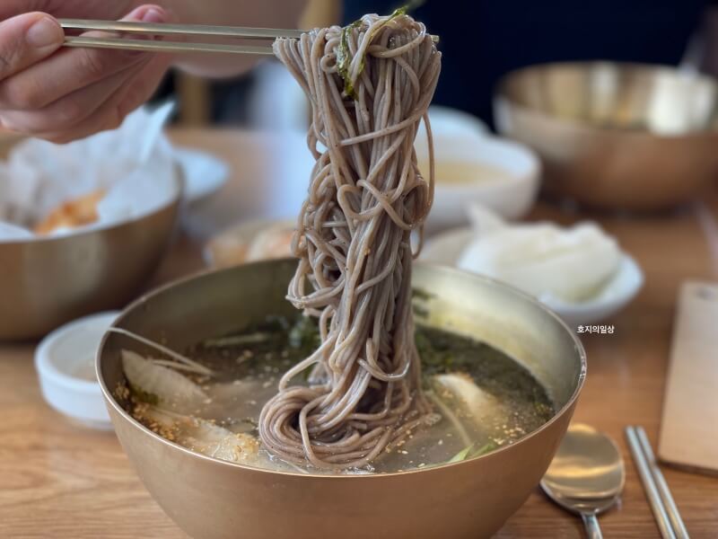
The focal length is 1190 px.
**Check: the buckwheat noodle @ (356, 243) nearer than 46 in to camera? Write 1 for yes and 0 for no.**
1

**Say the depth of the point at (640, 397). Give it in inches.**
24.0 in

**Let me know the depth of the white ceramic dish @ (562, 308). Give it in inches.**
24.9 in

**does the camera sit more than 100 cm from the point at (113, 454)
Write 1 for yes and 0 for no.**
0

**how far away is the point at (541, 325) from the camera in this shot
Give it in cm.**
53.8 cm

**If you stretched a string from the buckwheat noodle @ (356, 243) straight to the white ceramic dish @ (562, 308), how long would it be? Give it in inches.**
7.5 in

